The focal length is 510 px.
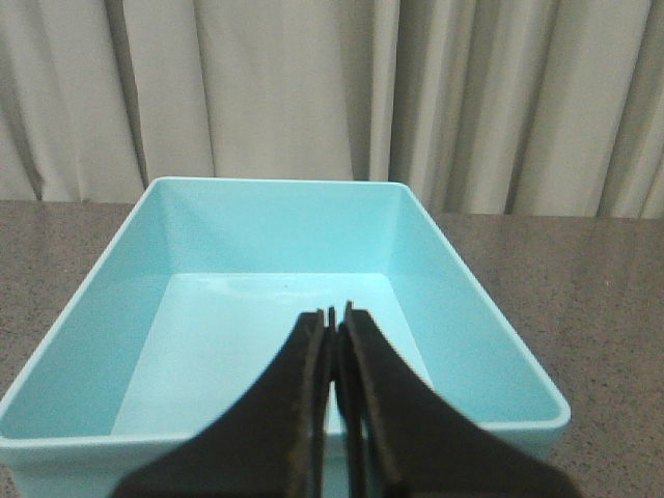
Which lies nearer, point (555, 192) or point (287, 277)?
point (287, 277)

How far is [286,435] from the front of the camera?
6.8 cm

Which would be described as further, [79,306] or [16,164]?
[16,164]

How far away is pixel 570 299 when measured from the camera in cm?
52.0

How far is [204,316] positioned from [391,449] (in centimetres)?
40.5

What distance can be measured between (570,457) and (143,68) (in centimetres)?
56.3

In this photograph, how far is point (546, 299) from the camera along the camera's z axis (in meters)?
0.52

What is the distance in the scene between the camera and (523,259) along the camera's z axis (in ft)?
1.97

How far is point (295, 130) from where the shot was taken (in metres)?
0.65

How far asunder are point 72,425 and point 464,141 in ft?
1.95

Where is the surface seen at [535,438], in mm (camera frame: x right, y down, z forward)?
(85, 89, 216)

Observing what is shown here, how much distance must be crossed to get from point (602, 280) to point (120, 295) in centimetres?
48.6

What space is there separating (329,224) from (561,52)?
39.6 centimetres

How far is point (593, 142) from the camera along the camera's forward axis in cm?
68.7

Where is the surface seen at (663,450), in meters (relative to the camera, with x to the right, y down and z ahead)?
(0.219, 0.149, 0.339)

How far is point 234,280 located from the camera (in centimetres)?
50.8

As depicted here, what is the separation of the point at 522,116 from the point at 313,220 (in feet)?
1.17

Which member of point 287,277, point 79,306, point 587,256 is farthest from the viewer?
point 587,256

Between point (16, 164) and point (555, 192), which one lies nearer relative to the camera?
point (16, 164)

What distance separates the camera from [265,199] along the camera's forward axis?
0.49m

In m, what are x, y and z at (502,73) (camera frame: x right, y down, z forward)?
(0.217, -0.195, 0.654)

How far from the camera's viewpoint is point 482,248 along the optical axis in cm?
62.1

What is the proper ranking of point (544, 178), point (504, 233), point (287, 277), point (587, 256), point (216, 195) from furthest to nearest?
point (544, 178) → point (504, 233) → point (587, 256) → point (287, 277) → point (216, 195)
